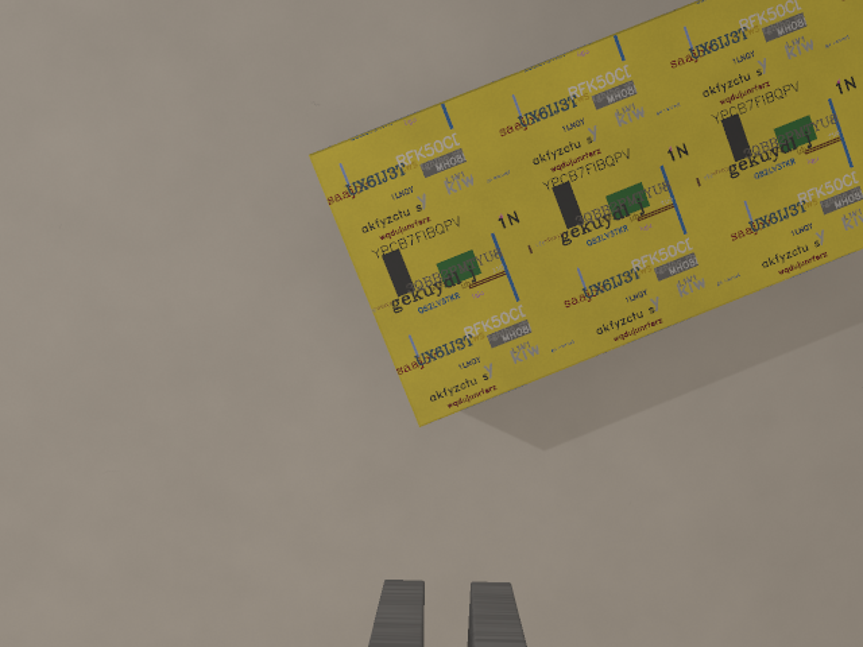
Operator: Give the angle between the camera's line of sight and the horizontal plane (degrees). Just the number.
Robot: 84
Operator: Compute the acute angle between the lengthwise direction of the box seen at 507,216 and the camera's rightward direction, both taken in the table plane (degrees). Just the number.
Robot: 22
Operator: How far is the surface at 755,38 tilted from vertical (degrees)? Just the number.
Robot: 90
